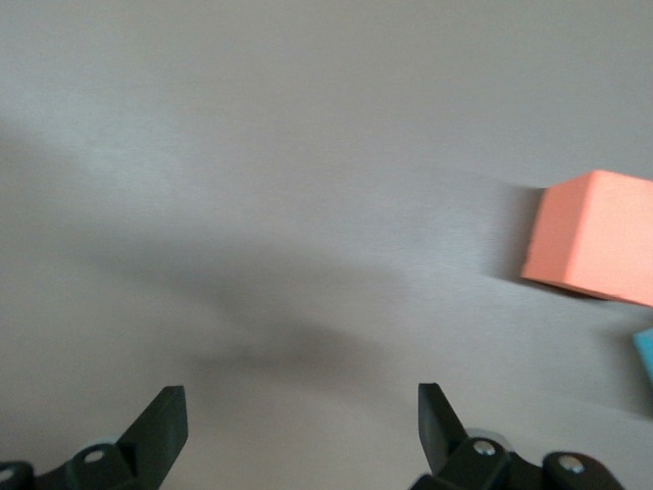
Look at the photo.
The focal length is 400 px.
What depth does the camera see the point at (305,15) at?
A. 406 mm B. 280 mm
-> B. 280 mm
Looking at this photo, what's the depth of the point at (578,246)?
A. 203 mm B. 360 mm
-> A. 203 mm
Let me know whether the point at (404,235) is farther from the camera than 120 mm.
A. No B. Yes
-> B. Yes
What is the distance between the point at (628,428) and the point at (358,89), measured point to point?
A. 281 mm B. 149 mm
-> A. 281 mm
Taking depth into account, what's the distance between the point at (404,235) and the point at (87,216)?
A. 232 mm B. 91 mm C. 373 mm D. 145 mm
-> A. 232 mm
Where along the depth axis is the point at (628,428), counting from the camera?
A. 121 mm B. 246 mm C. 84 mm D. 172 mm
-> B. 246 mm
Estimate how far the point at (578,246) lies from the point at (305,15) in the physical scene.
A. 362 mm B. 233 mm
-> B. 233 mm
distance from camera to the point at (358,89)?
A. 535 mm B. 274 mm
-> B. 274 mm
